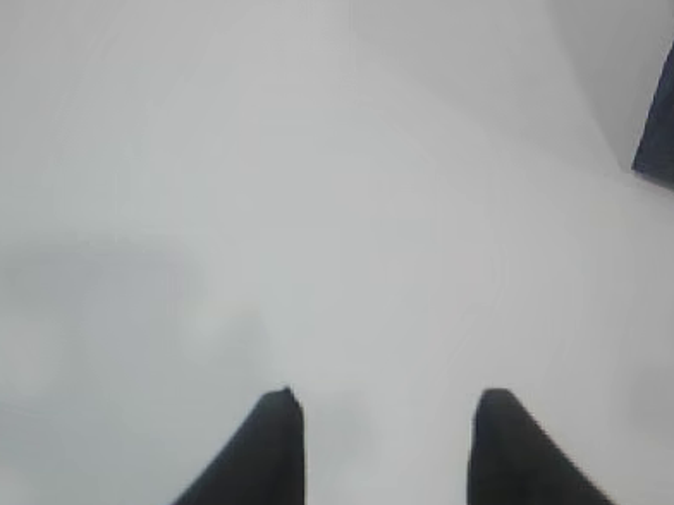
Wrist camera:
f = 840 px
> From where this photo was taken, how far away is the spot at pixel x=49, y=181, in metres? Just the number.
0.365
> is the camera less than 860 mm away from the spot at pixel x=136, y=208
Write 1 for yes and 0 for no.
1
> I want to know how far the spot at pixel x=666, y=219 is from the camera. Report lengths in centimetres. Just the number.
33.5
